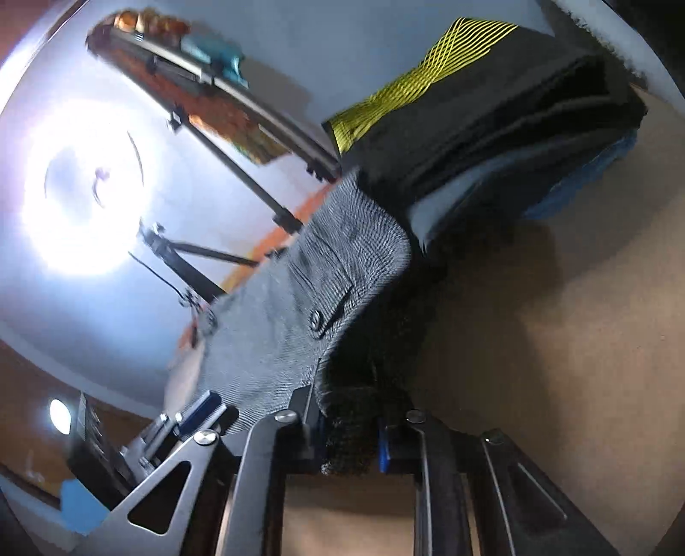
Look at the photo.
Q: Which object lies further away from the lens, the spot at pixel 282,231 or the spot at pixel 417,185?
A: the spot at pixel 282,231
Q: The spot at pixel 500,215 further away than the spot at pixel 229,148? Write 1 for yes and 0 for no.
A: 0
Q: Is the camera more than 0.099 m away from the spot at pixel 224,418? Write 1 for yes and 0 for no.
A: 1
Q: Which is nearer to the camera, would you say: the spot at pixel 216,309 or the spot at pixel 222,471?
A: the spot at pixel 222,471
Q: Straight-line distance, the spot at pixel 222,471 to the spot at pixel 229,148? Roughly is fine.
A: ~0.35 m
